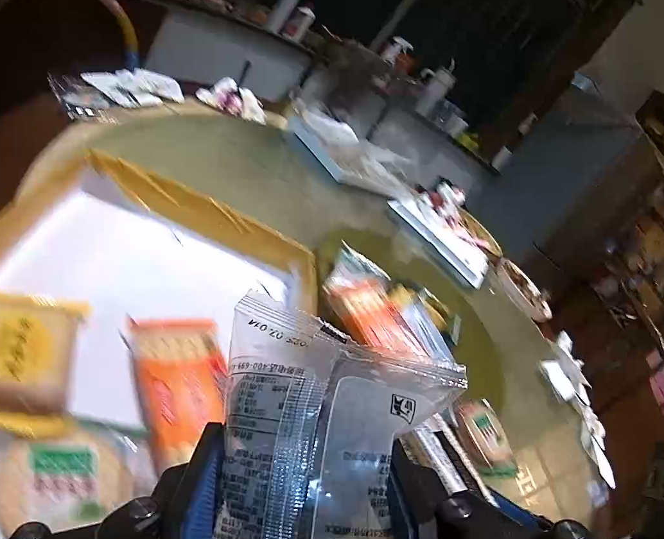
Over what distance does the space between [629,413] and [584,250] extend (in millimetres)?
851

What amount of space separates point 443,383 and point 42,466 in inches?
6.52

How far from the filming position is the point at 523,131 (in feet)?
5.690

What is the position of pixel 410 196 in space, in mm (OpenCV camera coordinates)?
(156, -149, 773)

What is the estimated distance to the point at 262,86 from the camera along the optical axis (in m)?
1.427

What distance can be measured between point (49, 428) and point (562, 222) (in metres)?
1.776

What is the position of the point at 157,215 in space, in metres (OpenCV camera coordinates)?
(-0.143, -0.048, 0.304)

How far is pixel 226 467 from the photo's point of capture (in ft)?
0.303

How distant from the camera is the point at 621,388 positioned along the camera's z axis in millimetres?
1170

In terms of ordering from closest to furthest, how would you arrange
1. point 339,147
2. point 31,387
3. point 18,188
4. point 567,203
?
point 31,387, point 18,188, point 339,147, point 567,203

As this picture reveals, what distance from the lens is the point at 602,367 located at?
1.281 metres

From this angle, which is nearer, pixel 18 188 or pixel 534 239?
pixel 18 188

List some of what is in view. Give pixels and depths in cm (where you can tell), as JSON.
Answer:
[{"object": "clear snack packet", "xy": [324, 441]}, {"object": "chair", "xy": [48, 56], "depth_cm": 100.5}, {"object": "yellow pack", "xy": [13, 351], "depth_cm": 13.7}, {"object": "yellow-rimmed tray", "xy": [215, 210], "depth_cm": 31.2}, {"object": "orange cracker pack", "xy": [176, 390], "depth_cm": 18.9}, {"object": "round green-label cake", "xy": [61, 480], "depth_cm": 12.0}]

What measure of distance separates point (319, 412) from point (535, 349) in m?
0.718

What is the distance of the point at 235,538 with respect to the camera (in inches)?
3.22

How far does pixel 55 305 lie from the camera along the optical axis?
0.179m

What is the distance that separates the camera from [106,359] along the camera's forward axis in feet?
0.646

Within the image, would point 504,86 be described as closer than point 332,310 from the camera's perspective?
No
